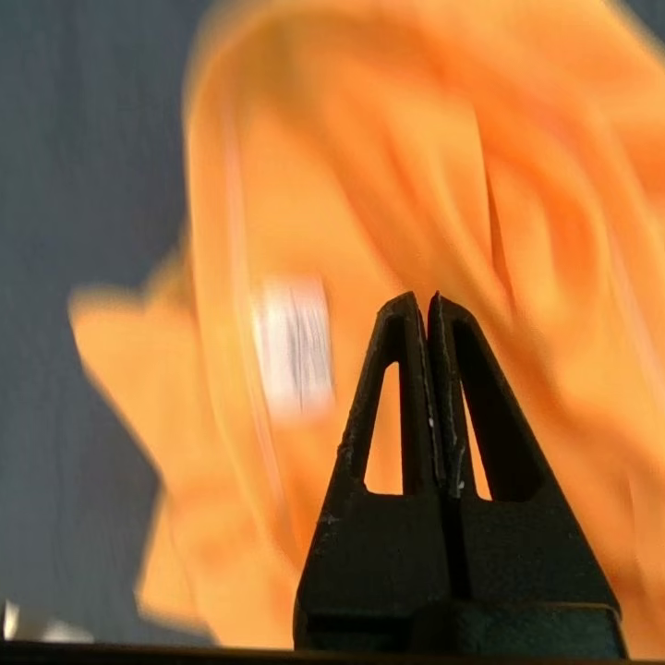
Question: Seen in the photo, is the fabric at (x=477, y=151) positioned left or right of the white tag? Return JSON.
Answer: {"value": "right"}

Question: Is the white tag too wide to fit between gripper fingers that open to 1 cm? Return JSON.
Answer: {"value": true}

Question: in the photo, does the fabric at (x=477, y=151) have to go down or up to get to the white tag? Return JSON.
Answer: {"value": "down"}

